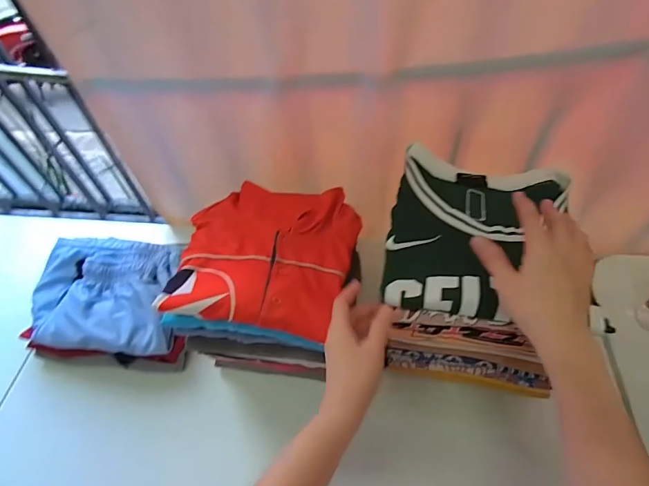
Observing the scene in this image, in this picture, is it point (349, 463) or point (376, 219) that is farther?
point (376, 219)

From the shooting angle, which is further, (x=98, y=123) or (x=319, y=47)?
(x=98, y=123)

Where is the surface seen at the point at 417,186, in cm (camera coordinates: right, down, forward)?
(11.9, -7.2, 50.5)

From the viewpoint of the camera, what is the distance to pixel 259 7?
459 millimetres

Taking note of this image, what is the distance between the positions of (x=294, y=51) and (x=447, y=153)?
0.268 m

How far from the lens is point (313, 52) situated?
19.41 inches

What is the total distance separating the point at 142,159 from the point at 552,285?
64.2 cm

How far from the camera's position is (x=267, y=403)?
61.1 cm

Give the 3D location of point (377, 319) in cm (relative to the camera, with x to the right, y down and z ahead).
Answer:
(5.0, 7.3, 37.4)

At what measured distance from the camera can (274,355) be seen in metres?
0.508

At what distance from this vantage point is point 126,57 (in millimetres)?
521

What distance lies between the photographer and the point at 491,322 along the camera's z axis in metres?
0.403

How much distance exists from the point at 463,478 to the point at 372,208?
15.39 inches

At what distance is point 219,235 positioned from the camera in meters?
0.518

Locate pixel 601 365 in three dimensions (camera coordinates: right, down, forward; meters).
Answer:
(0.201, 0.089, 0.286)

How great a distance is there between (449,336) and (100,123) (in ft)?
1.991

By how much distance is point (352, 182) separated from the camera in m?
0.631

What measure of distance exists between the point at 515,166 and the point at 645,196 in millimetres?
204

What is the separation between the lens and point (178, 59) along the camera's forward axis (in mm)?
503

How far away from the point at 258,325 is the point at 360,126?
316mm

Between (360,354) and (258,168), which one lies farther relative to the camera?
(258,168)

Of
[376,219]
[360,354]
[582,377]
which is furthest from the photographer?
[376,219]

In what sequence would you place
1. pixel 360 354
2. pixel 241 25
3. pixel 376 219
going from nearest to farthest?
1. pixel 360 354
2. pixel 241 25
3. pixel 376 219
